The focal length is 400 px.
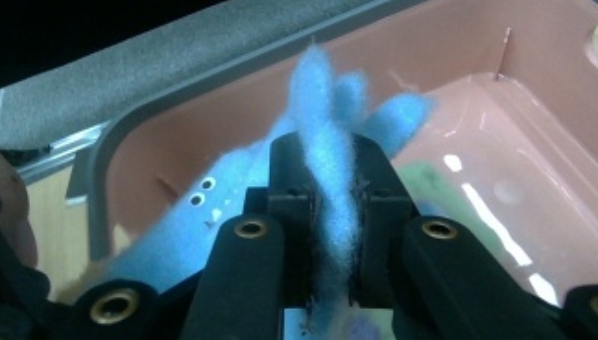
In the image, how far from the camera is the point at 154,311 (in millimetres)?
56

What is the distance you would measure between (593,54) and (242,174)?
7.94 inches

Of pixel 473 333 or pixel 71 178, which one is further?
pixel 71 178

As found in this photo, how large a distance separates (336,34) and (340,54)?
0.042ft

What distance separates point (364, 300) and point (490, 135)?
0.209 metres

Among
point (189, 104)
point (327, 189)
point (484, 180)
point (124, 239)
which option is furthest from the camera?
point (484, 180)

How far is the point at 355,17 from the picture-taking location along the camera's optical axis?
0.212 m

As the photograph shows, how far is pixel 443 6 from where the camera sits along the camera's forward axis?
22.2cm

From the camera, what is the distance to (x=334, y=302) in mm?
82

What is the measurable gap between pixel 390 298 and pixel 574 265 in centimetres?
18.1

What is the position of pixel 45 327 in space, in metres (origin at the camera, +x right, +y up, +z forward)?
(-0.048, -0.030, 0.075)

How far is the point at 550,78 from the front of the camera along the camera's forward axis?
0.239 m

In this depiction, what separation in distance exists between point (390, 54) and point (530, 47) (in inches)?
3.32

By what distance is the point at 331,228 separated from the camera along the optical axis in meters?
0.082

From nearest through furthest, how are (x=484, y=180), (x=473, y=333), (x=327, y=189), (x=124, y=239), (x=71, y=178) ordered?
1. (x=473, y=333)
2. (x=327, y=189)
3. (x=124, y=239)
4. (x=484, y=180)
5. (x=71, y=178)

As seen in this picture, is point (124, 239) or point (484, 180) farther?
point (484, 180)

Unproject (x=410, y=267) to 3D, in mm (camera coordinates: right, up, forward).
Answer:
(18, -16, 68)

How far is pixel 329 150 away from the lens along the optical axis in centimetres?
9.0

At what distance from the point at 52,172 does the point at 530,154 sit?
349mm

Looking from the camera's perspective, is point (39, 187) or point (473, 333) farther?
point (39, 187)

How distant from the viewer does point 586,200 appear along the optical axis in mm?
225

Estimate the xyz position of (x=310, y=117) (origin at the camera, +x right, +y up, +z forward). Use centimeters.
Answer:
(0.3, 1.3, 9.6)

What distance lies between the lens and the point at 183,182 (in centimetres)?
26.1
